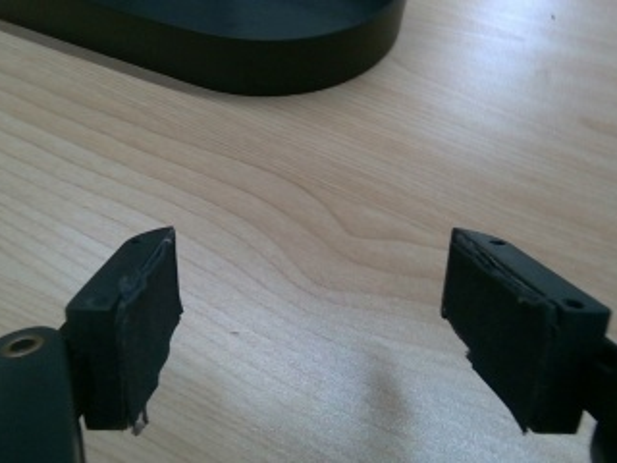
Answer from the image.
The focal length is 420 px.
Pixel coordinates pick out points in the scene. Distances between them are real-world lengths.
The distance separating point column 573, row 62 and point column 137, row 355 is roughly 25.4cm.
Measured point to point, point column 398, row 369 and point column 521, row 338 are 6.7cm apart.
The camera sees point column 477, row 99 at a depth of 20.9cm.
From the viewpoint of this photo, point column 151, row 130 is 18.5cm away.
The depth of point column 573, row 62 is 22.8cm.
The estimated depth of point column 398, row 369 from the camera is 13.7cm.
